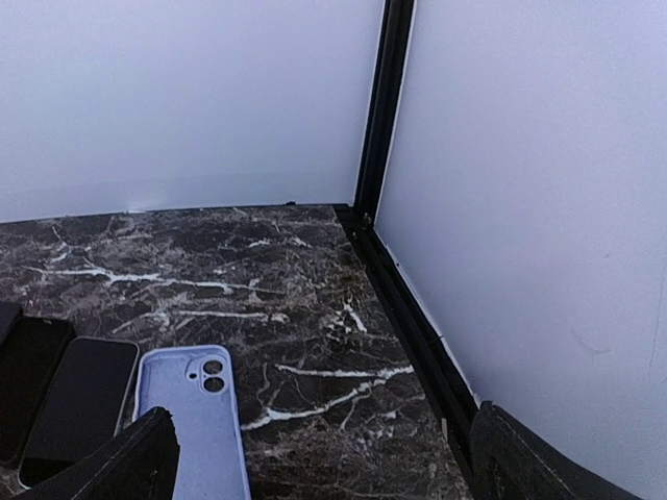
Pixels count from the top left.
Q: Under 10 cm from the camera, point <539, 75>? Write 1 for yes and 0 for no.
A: 0
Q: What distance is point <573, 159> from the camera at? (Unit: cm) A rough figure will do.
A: The depth is 21 cm.
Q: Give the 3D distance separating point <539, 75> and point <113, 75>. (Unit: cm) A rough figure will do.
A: Straight line: 48 cm.
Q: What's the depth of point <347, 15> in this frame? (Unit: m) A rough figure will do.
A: It's about 0.41 m away.
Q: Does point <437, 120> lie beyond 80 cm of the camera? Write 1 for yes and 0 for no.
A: 0
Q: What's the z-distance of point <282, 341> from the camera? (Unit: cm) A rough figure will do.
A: Roughly 31 cm from the viewpoint.
